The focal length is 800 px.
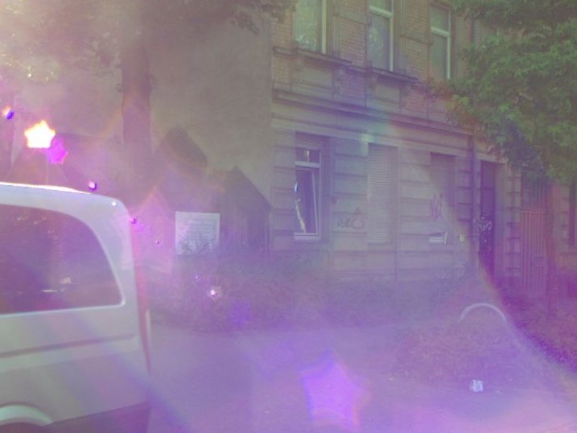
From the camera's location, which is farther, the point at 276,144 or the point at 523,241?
the point at 523,241

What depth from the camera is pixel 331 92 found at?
16420 millimetres

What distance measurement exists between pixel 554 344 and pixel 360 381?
90.8 inches

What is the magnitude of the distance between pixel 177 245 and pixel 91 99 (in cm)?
817

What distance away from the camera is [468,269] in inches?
700

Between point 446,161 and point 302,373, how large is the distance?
38.8ft

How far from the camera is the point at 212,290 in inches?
455

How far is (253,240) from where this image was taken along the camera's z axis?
48.2 ft

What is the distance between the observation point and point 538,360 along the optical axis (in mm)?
9300

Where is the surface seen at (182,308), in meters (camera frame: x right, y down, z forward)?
(-1.62, 1.35, 12.01)

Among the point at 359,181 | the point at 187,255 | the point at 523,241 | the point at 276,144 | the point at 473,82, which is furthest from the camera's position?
the point at 523,241

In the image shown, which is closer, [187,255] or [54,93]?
[187,255]

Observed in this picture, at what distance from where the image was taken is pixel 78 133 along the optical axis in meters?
17.4

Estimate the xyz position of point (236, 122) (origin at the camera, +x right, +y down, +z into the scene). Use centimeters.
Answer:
(-104, -175, 1570)

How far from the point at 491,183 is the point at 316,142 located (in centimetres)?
709

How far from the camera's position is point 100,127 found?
18.6 m

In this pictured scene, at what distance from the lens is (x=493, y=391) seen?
9.01m

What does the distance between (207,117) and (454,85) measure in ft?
21.2

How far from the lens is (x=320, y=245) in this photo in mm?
16207

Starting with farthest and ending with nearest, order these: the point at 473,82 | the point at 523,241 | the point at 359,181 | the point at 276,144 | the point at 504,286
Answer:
the point at 523,241
the point at 504,286
the point at 359,181
the point at 276,144
the point at 473,82

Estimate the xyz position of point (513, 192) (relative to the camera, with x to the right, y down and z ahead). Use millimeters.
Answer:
(5741, -566, 21929)

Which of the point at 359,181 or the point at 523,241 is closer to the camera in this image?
the point at 359,181

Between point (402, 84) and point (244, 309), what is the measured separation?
8170 millimetres
